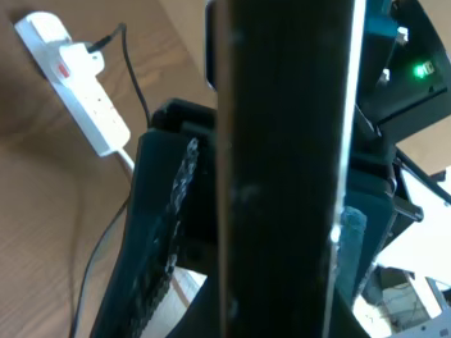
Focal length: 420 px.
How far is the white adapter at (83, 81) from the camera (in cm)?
54.2
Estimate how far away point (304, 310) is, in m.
0.058
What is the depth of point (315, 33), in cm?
4.5
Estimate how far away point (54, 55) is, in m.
0.524
